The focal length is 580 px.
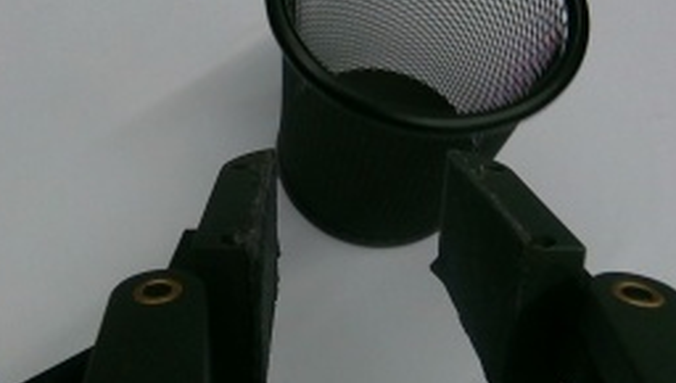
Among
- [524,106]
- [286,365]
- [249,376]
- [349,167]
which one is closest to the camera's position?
[249,376]

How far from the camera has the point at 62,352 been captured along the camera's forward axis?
205 mm

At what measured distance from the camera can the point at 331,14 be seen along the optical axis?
21.3 cm

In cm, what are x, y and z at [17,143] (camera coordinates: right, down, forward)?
(-13.7, -2.0, 23.6)

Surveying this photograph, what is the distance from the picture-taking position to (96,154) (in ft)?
0.780

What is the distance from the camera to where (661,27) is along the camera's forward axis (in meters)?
0.293

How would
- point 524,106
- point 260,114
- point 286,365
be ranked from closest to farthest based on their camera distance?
1. point 524,106
2. point 286,365
3. point 260,114

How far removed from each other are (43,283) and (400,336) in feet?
0.446

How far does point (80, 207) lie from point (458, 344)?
15.7 centimetres

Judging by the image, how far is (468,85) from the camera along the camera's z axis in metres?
0.222

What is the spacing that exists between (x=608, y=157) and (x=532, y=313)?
0.673 ft

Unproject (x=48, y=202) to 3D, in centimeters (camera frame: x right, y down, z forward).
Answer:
(-11.7, 0.4, 22.7)

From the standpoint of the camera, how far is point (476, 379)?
0.706 ft

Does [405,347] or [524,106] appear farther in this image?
[405,347]

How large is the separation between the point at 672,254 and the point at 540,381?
19.3 centimetres

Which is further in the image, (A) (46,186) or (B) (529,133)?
(B) (529,133)

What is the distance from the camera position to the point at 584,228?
0.798 ft

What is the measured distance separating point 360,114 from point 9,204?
0.517 feet

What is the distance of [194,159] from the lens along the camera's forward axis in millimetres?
240

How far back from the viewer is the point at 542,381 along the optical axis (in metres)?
0.082

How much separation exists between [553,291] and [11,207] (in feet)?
0.714

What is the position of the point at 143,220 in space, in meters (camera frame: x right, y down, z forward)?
(-0.078, 0.011, 0.228)

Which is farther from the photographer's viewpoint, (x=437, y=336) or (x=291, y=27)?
(x=437, y=336)
